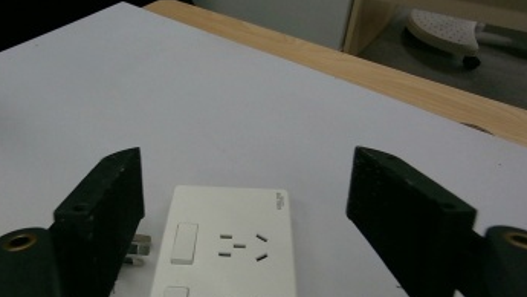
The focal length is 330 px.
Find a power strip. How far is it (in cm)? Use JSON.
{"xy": [223, 282], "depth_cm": 19.6}
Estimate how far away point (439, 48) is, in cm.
148.2
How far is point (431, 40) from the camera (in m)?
1.49
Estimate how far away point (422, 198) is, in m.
0.07
